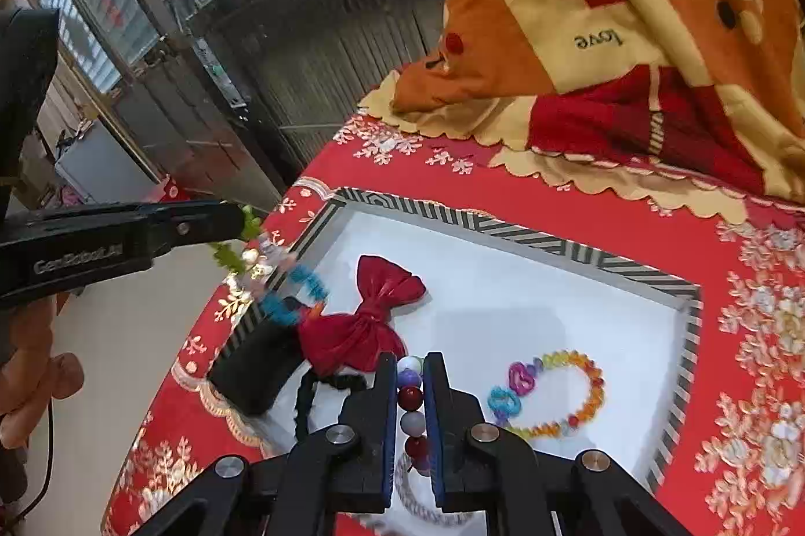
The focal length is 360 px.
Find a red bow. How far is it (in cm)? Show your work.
Pixel: (335, 341)
Opposite edges: (317, 373), (412, 274)
Span in the image = √((412 − 317)² + (373 − 274)²) = 137 px
Actual span ≈ 10.6 cm
Distance = focal length × actual span / span in the image = 360 × 10.6 / 137 = 27.9 cm
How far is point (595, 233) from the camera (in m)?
0.274
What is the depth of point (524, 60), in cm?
34.7
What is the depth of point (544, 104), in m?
0.328
